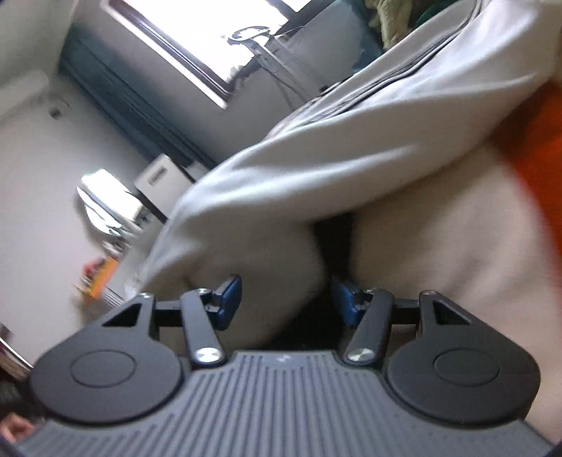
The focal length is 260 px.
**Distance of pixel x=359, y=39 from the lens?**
45.1 in.

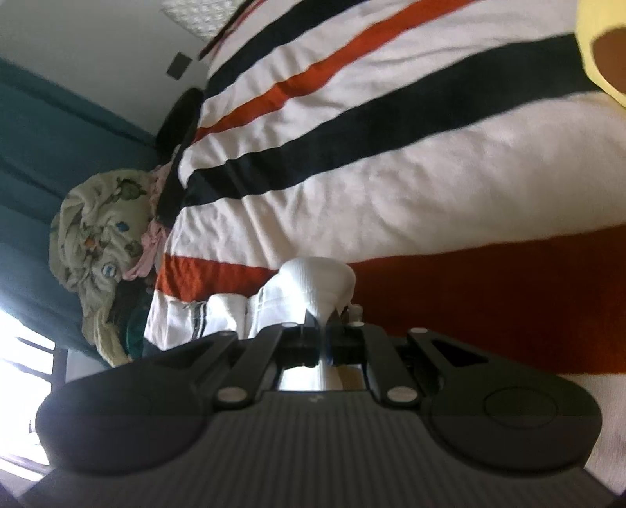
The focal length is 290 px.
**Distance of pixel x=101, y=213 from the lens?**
40.0 in.

